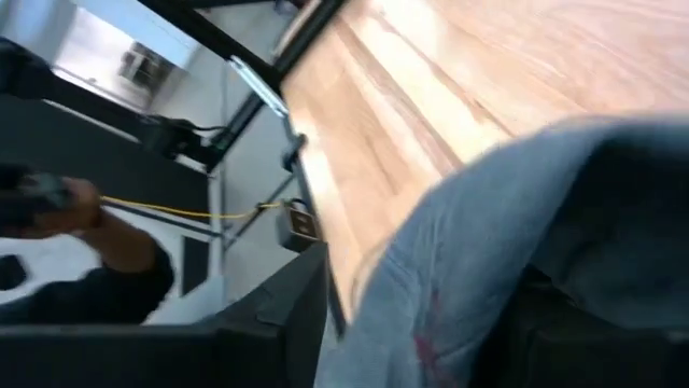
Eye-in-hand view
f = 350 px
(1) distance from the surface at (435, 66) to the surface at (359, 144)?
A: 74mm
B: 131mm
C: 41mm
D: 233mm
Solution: B
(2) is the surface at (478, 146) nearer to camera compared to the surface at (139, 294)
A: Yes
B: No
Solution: A
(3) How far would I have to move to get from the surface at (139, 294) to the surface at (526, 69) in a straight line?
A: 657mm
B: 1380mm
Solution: A
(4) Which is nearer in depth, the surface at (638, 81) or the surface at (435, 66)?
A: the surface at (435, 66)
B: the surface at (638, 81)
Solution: B
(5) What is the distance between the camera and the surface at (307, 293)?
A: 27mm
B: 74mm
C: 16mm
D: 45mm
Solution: B
